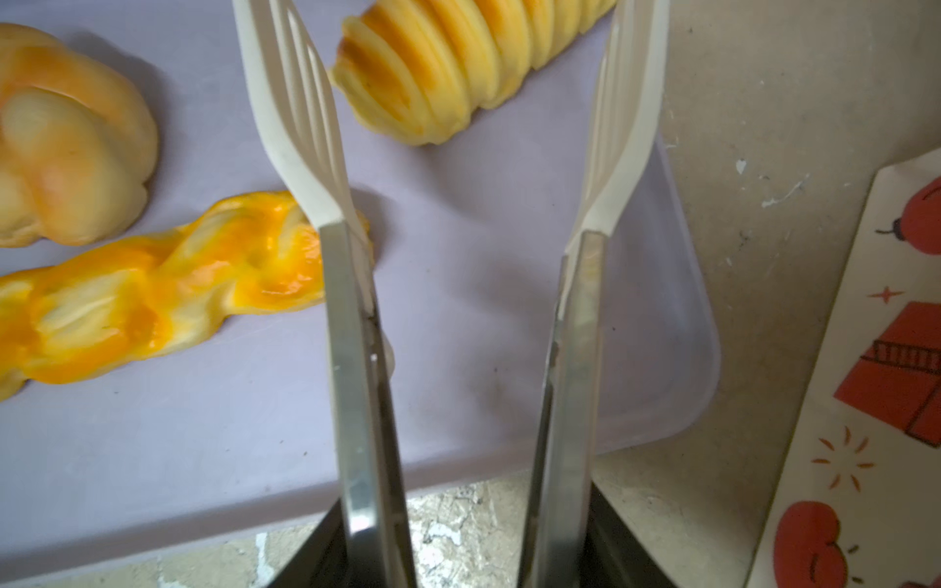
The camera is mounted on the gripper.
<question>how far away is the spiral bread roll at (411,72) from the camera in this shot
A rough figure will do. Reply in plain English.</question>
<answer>13 centimeters, roughly.</answer>
